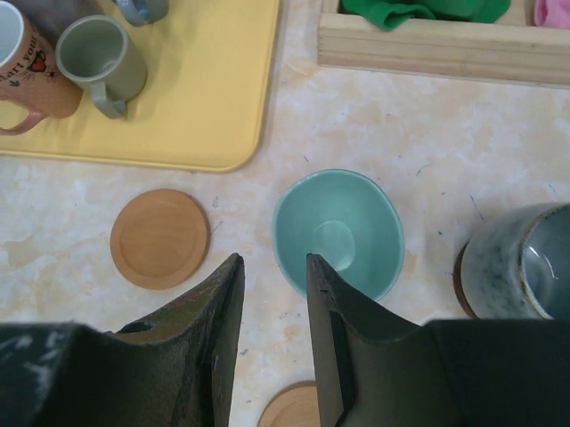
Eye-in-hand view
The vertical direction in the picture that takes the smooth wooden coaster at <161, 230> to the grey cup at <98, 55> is up.
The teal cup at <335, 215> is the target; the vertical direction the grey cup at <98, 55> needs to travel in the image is down.
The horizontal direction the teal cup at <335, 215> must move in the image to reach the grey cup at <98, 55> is left.
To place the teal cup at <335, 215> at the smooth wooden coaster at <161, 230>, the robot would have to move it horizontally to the left in the image.
